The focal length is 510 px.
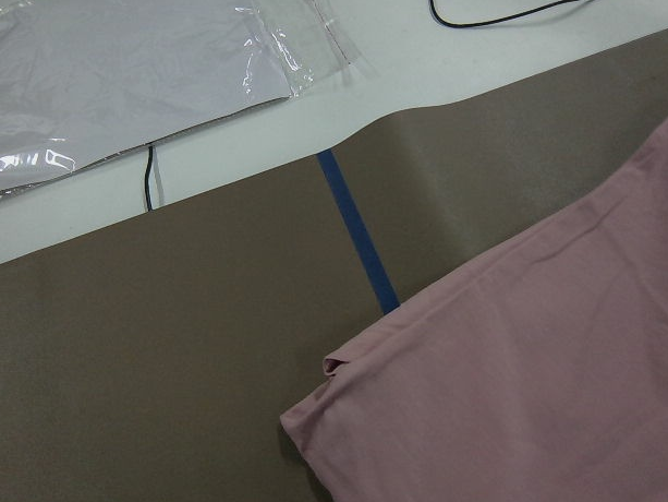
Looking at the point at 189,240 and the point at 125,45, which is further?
the point at 125,45

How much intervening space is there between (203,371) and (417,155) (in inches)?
7.15

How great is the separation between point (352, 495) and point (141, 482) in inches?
4.14

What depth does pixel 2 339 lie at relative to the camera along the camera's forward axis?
0.979ft

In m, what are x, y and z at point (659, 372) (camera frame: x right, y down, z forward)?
(0.156, 0.058, 0.242)

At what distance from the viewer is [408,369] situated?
0.848 feet

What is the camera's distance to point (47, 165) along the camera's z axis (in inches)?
19.58

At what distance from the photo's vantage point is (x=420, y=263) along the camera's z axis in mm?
285

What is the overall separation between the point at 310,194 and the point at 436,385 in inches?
5.44

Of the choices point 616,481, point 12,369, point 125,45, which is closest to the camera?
point 616,481

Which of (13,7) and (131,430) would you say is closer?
(131,430)

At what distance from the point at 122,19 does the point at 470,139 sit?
18.54 inches

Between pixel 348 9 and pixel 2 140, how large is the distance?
1.277 feet

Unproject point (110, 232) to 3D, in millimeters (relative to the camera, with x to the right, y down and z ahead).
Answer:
(-143, -12, 324)

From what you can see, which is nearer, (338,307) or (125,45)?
(338,307)

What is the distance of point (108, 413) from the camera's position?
269mm

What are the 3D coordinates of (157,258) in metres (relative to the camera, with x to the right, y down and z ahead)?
(-0.108, 0.004, 0.311)

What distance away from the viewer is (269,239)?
306 mm

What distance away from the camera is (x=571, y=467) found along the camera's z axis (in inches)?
8.99

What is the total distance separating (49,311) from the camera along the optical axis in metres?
0.304

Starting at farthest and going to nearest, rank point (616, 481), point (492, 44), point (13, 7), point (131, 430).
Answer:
point (13, 7)
point (492, 44)
point (131, 430)
point (616, 481)

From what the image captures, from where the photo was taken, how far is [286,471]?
243 millimetres

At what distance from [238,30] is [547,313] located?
0.457 meters
